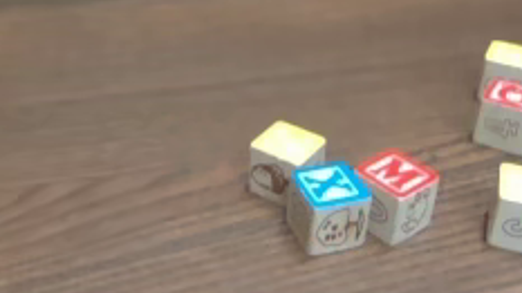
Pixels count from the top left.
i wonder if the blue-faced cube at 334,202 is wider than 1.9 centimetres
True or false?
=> True.
